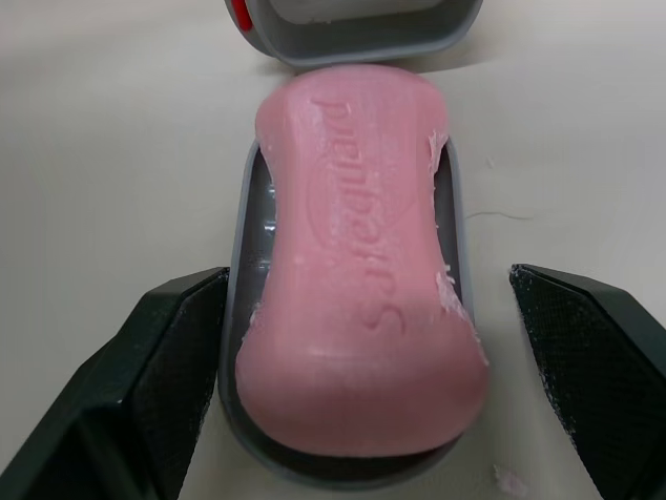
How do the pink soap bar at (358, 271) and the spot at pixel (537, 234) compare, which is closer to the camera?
The pink soap bar at (358, 271)
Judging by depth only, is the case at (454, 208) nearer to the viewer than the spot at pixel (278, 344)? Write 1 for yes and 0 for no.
0
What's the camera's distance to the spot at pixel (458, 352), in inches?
Approximately 2.7 inches
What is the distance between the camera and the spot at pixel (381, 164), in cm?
Approximately 8.3 centimetres
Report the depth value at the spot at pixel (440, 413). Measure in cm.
Approximately 6.8 centimetres
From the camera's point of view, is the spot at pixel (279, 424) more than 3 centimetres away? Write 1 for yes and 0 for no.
1
